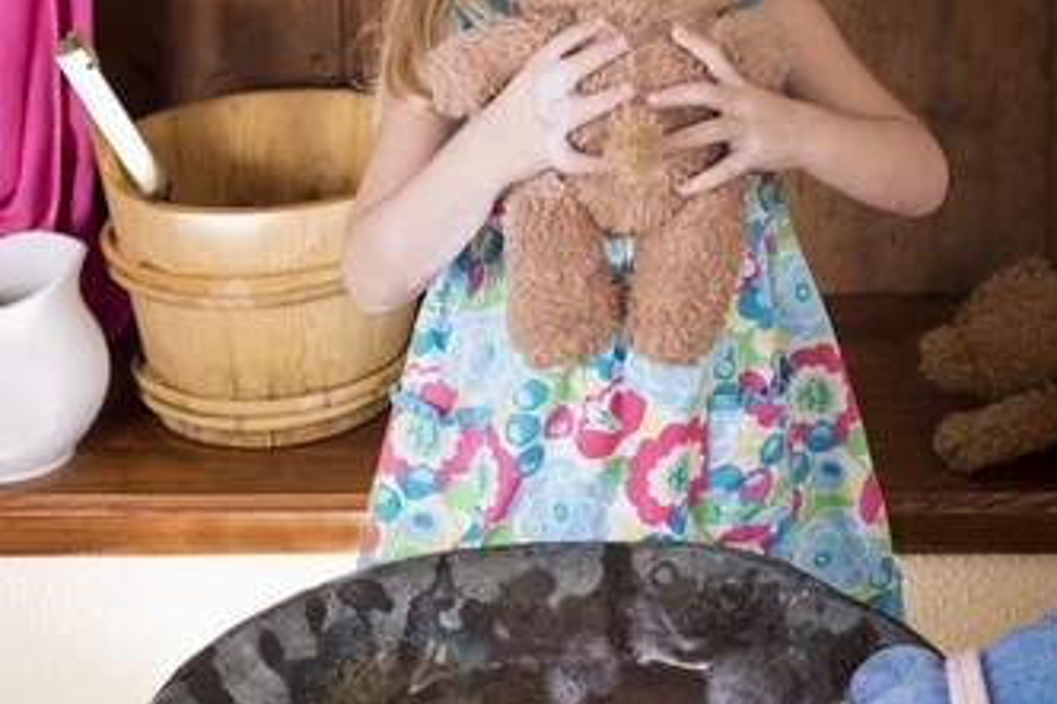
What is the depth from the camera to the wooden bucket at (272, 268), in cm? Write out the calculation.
Opposite edges: (252, 91), (252, 447)
Physical span across the view ~ 27.2 cm
Span in the image = 447 - 91 = 356 px
Focal length ~ 2170 px
Distance from the camera = focal length * physical span / span in the image = 2170 * 27.2 / 356 = 165.8 cm
